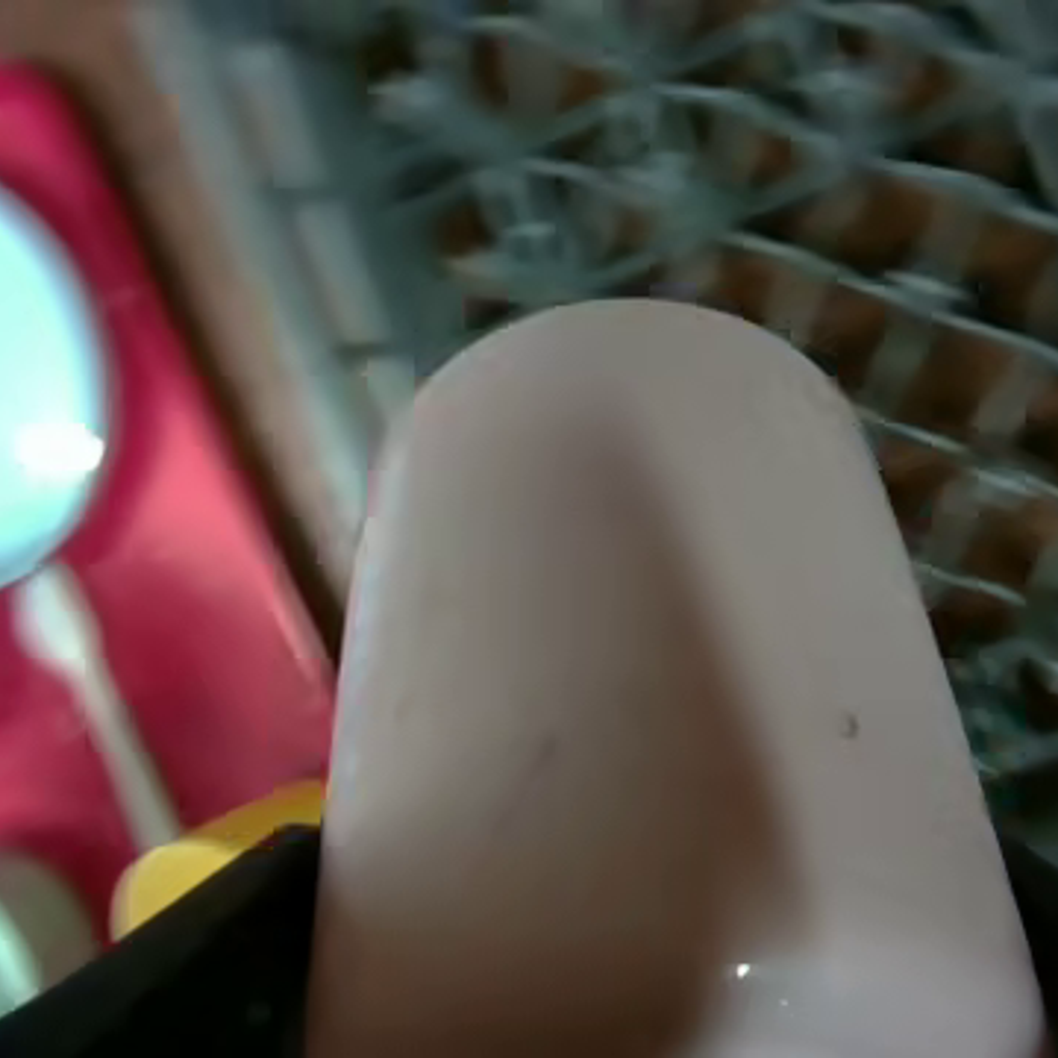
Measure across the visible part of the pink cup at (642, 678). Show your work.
Physical size ≈ 5.8 cm
Opposite edges: (342, 678), (944, 678)
Apparent size = 944 − 342 = 602 px
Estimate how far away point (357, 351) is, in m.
0.30
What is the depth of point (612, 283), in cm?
32.8
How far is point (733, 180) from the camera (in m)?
0.31
